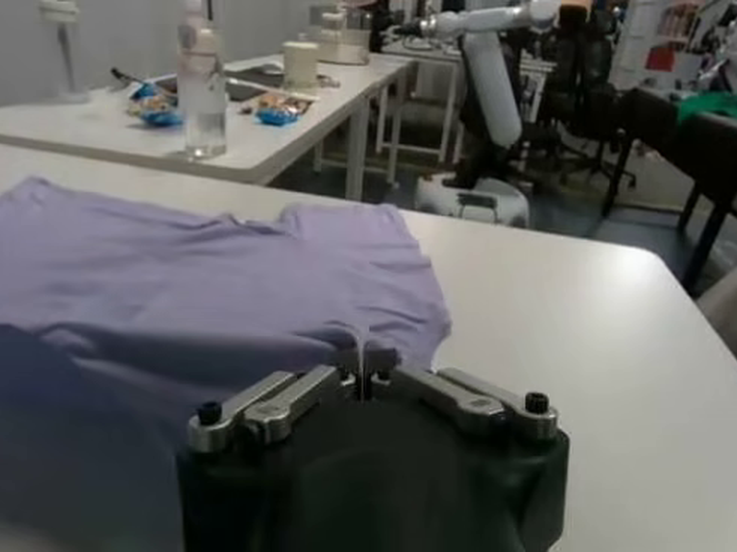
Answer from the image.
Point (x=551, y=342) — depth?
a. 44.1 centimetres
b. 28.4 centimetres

a

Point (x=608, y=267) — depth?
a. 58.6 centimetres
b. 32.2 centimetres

a

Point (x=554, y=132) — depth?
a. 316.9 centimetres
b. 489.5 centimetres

a

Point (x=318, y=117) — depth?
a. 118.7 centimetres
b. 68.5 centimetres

a

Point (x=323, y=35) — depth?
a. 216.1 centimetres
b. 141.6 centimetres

a

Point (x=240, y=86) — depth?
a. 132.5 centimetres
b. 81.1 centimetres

a

